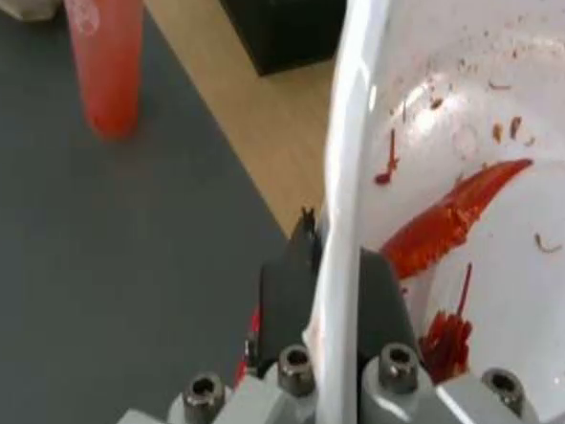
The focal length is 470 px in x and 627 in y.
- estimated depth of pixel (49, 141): 0.50 m
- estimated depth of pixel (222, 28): 0.66 m
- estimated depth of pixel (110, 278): 0.44 m
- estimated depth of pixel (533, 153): 0.18 m
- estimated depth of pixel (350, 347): 0.10 m
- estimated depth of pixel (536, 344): 0.17 m
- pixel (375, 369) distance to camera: 0.10 m
